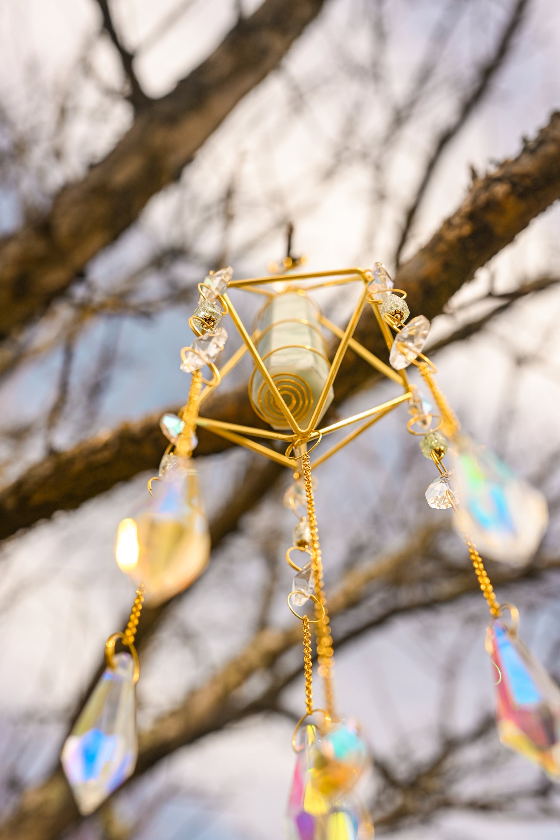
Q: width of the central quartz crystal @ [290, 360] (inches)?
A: That'd be about 0.8 inches.
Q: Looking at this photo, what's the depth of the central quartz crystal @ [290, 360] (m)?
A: Estimated at 0.179 metres.
